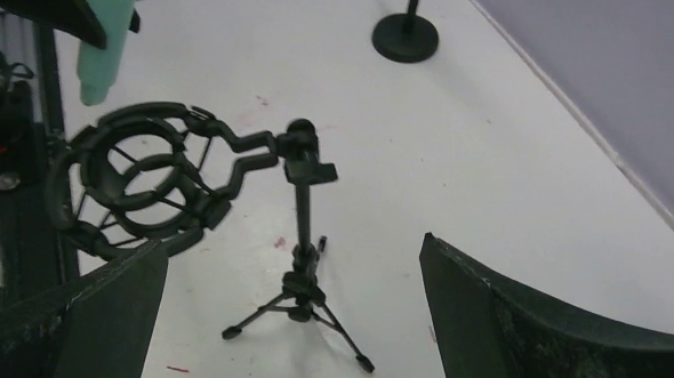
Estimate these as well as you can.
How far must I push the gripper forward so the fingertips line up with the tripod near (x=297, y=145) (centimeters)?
9 centimeters
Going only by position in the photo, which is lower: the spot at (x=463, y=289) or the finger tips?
the spot at (x=463, y=289)
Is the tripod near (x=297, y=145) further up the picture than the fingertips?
yes
